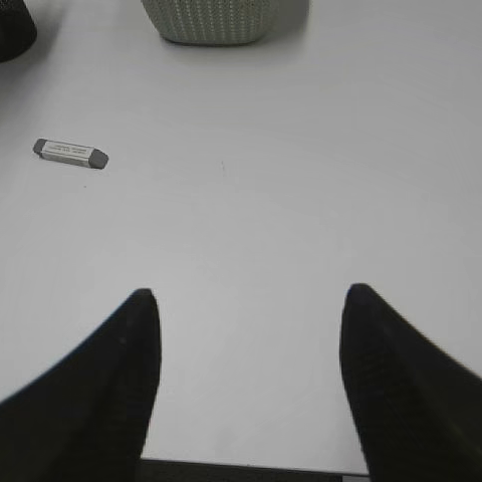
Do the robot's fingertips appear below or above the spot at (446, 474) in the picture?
above
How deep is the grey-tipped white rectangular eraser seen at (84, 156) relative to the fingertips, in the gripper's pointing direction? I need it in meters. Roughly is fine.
approx. 0.33 meters
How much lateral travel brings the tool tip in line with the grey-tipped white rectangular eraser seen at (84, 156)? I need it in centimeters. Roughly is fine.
14 centimeters to the left
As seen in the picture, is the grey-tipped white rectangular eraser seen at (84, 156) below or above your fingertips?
above
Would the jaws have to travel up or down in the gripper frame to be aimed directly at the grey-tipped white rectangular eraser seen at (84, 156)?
down
